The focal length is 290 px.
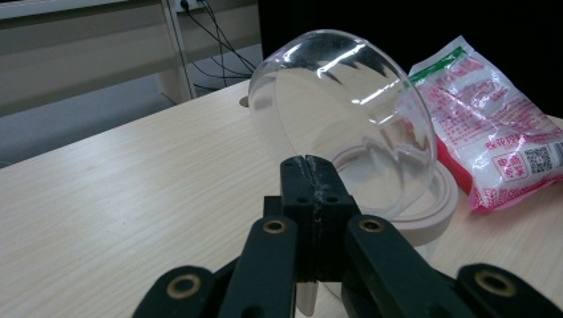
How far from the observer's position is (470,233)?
0.807ft

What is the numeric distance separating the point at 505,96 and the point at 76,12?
4.752 ft

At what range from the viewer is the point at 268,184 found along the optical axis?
30.8 centimetres

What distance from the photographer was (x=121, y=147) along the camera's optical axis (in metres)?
0.380

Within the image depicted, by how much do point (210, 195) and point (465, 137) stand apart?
0.854ft

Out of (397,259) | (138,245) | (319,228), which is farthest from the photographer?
(138,245)

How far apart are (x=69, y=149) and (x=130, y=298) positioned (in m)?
0.269

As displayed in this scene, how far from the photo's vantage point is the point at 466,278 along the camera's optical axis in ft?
0.191

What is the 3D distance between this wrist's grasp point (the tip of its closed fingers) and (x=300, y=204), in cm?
3.0

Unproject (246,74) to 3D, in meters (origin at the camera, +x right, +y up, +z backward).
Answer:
(-0.211, 0.508, -1.731)

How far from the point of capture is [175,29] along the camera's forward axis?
4.561ft

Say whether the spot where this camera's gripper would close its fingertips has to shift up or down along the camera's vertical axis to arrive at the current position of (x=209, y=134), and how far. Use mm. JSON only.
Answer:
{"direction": "up", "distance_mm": 41}

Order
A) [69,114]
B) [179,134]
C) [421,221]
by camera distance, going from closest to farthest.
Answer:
[421,221] → [179,134] → [69,114]

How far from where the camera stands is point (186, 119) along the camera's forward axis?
17.02 inches

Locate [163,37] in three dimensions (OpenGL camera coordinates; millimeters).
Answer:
(-572, 593, -1396)

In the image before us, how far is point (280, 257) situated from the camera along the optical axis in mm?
63

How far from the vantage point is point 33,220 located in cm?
28.2

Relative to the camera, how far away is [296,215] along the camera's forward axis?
0.277ft

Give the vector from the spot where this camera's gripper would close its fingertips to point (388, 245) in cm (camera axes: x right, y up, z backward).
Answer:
(1.5, -1.3, 4.7)

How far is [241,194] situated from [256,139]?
102mm

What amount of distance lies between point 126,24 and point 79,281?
1363 millimetres

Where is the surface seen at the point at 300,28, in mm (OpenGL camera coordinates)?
(86, 585, -1282)

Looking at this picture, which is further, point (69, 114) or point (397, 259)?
point (69, 114)

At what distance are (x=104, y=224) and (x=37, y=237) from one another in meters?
0.058

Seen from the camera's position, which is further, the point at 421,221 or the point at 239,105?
the point at 239,105

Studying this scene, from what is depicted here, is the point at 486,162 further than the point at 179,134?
No

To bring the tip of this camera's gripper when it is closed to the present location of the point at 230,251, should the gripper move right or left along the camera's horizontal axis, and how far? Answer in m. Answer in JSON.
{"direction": "left", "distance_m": 0.053}
